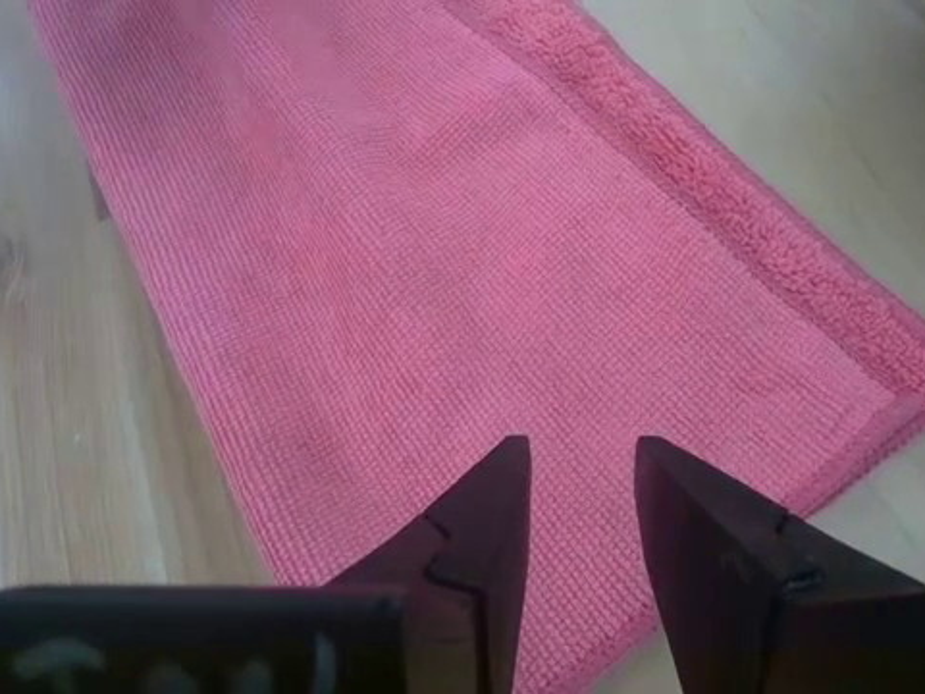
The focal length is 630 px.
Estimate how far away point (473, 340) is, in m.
0.169
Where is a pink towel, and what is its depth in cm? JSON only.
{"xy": [467, 257], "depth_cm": 17.8}
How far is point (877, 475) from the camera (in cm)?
14.2
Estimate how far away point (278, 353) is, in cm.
17.5
